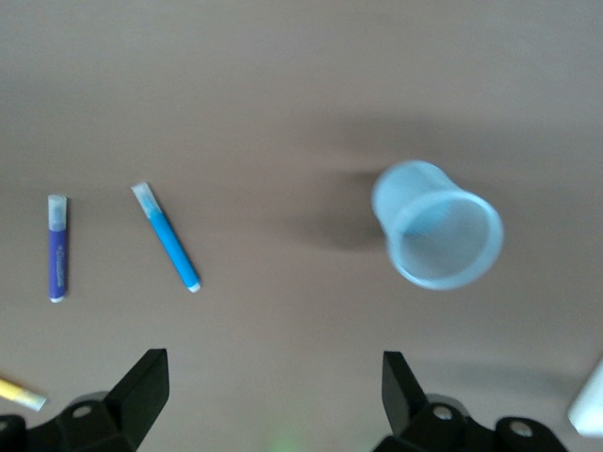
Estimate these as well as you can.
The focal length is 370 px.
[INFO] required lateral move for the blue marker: left
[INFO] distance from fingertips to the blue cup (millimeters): 264
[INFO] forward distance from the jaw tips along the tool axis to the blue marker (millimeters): 228
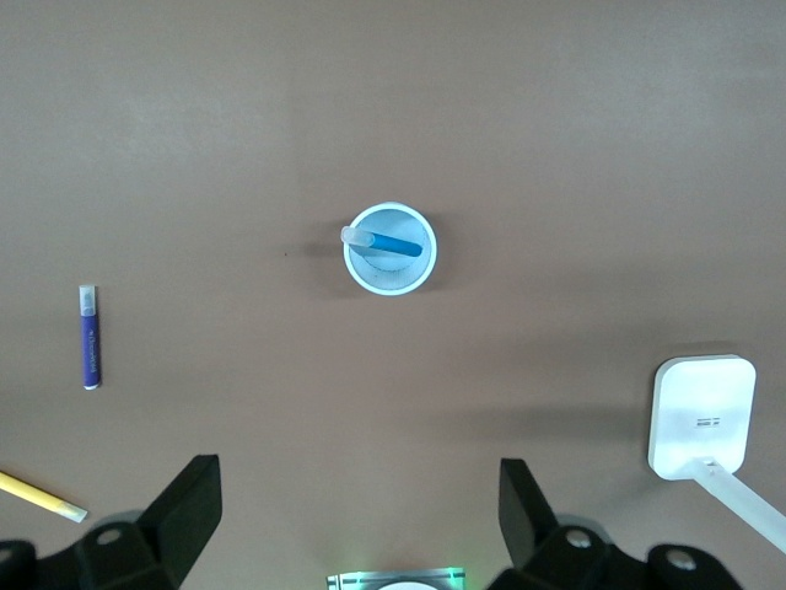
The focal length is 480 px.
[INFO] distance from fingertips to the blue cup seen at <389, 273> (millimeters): 394
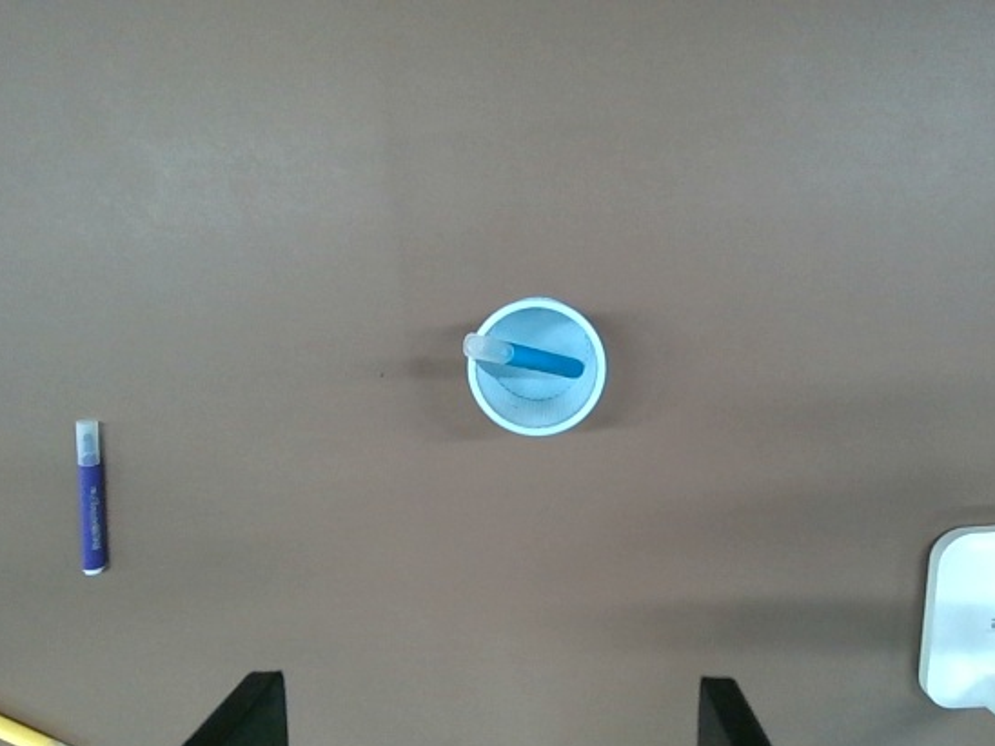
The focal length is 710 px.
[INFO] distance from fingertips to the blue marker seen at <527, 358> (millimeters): 339
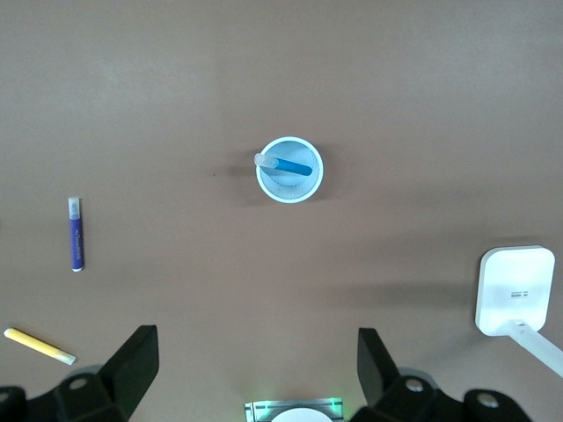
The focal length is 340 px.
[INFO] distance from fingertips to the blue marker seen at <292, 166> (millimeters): 358
